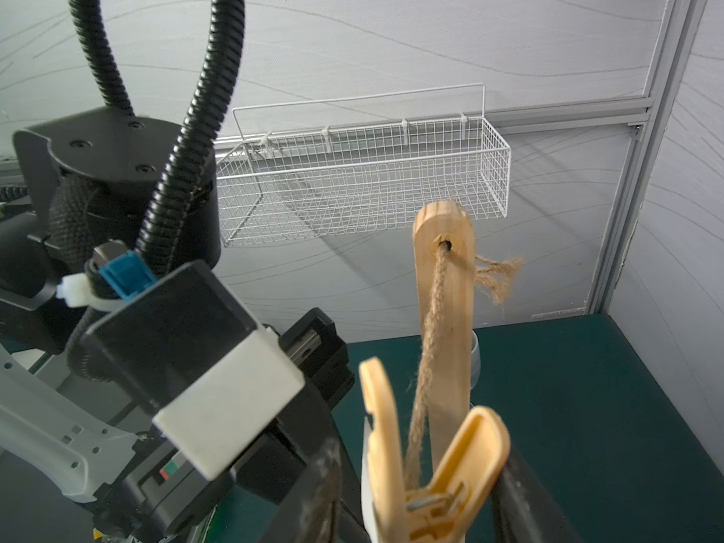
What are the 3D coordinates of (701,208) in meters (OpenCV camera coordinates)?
(0.466, -0.081, 0.395)

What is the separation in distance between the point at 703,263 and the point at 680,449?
264 millimetres

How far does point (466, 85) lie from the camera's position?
449mm

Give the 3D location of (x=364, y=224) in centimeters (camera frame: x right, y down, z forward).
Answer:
(0.9, -7.4, 56.5)

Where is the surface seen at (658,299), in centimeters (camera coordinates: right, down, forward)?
(49.6, 4.4, 49.6)

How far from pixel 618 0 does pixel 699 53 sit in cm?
12.7

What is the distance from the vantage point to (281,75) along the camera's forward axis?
0.473 metres

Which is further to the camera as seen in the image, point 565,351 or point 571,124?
point 565,351

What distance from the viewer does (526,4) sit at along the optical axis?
0.399m

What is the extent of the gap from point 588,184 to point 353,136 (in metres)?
0.396

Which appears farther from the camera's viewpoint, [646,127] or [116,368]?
[646,127]

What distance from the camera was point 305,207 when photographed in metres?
0.556

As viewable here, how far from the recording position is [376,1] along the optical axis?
41.7 cm

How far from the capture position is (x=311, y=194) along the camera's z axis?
543mm

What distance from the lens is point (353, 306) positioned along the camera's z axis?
2.265 feet

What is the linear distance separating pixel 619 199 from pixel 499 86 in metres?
0.291

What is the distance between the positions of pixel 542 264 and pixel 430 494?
622 millimetres

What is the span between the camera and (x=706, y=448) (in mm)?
429

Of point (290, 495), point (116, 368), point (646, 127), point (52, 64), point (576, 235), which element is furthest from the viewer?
point (576, 235)

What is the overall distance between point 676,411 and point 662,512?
16.5cm

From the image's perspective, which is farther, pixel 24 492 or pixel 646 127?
pixel 24 492

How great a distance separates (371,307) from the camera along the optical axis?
2.265ft

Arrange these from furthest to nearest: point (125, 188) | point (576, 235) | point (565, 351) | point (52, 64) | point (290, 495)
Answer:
point (565, 351), point (576, 235), point (52, 64), point (125, 188), point (290, 495)
